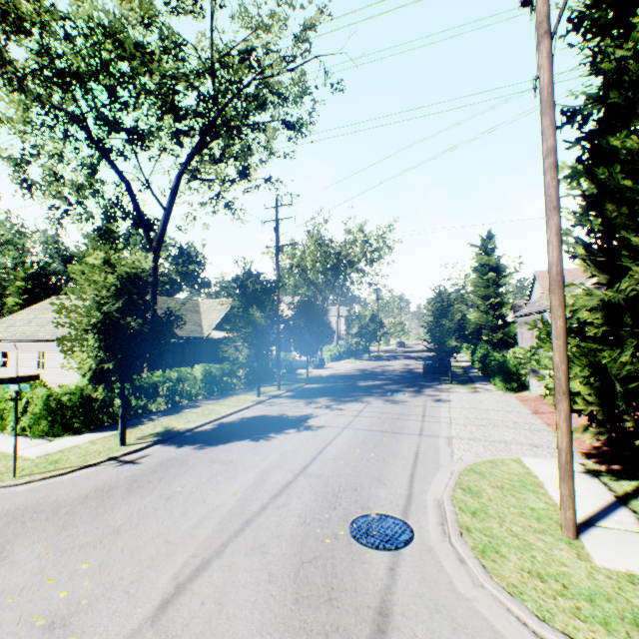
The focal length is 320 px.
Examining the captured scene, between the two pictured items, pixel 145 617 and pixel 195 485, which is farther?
pixel 195 485

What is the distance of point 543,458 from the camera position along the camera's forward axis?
8.52m

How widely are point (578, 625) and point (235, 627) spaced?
401 centimetres

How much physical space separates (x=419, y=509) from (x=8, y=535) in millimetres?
7554

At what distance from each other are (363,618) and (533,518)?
12.6ft

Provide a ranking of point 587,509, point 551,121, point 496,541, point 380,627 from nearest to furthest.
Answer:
point 380,627 < point 496,541 < point 551,121 < point 587,509

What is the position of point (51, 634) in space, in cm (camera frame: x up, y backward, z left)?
(-372, -378, 317)

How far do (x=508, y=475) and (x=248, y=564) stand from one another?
617cm

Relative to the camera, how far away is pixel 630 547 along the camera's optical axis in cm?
501

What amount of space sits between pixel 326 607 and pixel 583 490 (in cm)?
614

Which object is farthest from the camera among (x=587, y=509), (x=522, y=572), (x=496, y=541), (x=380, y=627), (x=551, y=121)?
(x=587, y=509)

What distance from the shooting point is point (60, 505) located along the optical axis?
21.9 ft

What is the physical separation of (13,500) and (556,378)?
11.1 m

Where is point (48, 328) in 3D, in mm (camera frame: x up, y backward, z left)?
(-793, -26703, 22656)

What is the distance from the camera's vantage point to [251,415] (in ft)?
45.9

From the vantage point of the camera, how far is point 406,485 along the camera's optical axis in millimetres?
7336

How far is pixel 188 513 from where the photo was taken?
6.29 metres

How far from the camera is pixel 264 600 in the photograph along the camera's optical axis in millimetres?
4203

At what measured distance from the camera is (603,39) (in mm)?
7270

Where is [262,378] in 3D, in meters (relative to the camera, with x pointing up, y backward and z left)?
(-4.23, -22.77, 4.09)

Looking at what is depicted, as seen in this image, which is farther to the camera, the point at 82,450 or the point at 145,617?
the point at 82,450

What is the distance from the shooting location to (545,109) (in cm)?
557

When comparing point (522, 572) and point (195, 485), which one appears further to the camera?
point (195, 485)
